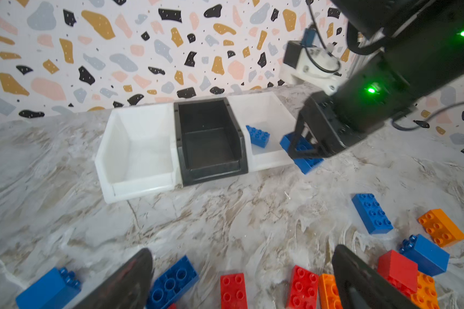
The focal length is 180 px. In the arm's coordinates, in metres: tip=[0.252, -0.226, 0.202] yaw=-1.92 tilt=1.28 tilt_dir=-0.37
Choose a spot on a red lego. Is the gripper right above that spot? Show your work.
Red lego: pixel (303, 280)
Going straight down, the gripper lands: below the image
Offset right in the image ≈ 0.096 m
Offset up in the image ≈ 0.035 m
Image right, in the arm's axes = (cos(yaw), sin(yaw)) = (cos(-1.92), sin(-1.92)) = (-0.342, -0.940)
Image up, in the arm's axes = (-sin(yaw), cos(yaw)) = (0.940, -0.342)
Move = offset right · image right + offset up · image up = 0.096 · (-0.342, -0.940) + 0.035 · (0.940, -0.342) = (0.000, -0.102) m
New position = tip + move = (0.252, -0.226) + (0.000, -0.102) = (0.252, -0.328) m
Distance to move = √(0.000² + (-0.102)²) = 0.102 m
Lined up (within 0.02 m)? 0.102 ≥ 0.02, so no
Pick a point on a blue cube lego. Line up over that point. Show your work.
Blue cube lego: pixel (378, 224)
Going straight down, the gripper lands: below the image
Offset right in the image ≈ 0.235 m
Offset up in the image ≈ 0.107 m
Image right, in the arm's axes = (cos(yaw), sin(yaw)) = (cos(-1.92), sin(-1.92)) = (-0.342, -0.940)
Image up, in the arm's axes = (-sin(yaw), cos(yaw)) = (0.940, -0.342)
Move = offset right · image right + offset up · image up = 0.235 · (-0.342, -0.940) + 0.107 · (0.940, -0.342) = (0.020, -0.257) m
New position = tip + move = (0.252, -0.226) + (0.020, -0.257) = (0.272, -0.483) m
Distance to move = √(0.020² + (-0.257)²) = 0.258 m
Lined up already (within 0.02 m)? 0.258 ≥ 0.02, so no
